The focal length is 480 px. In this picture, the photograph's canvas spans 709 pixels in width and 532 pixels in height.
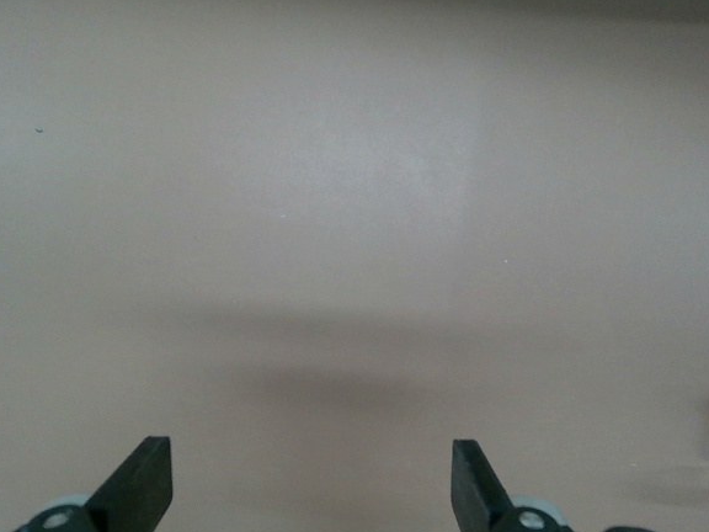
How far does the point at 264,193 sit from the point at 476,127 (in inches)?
10.47

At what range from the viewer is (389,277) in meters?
0.582

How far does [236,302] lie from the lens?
22.99 inches

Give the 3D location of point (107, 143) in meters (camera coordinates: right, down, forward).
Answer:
(-0.299, -0.148, 0.568)

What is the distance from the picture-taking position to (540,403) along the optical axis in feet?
1.952

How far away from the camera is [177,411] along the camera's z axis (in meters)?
0.594

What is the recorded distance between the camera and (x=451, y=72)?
564 mm

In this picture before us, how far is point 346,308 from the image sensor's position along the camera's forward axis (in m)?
0.585

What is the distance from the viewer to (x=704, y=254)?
58.2 centimetres

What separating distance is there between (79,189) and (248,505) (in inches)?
17.69

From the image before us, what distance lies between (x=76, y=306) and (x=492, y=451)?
0.552 m

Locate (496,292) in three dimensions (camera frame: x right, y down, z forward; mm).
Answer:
(173, 32, 584)

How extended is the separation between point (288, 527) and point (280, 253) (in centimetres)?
35.3

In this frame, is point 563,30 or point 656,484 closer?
point 563,30

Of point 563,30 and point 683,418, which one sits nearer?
point 563,30

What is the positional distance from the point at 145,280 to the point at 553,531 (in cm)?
56.8

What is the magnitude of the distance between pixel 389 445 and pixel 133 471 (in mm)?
514

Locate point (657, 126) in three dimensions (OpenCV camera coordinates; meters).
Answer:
(0.360, -0.166, 0.570)

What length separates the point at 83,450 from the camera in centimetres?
59.7

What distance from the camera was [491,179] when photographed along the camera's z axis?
1.883 feet
